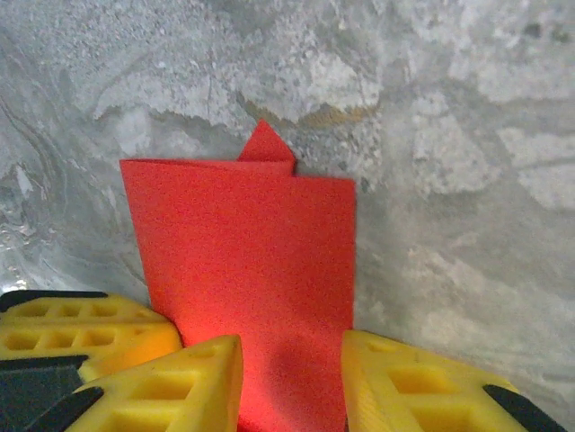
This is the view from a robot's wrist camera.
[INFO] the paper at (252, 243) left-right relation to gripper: Left
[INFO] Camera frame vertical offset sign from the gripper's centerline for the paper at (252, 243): Up
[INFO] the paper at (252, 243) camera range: 0.101 m
